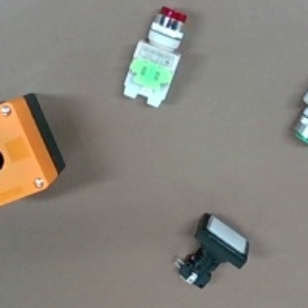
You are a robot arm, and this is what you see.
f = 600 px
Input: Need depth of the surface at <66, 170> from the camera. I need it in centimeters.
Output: roughly 55.9 centimeters
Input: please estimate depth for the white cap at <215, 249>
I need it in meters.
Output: roughly 0.531 meters
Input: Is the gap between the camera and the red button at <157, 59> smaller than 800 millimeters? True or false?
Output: true
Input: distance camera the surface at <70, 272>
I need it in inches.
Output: roughly 23.0 inches
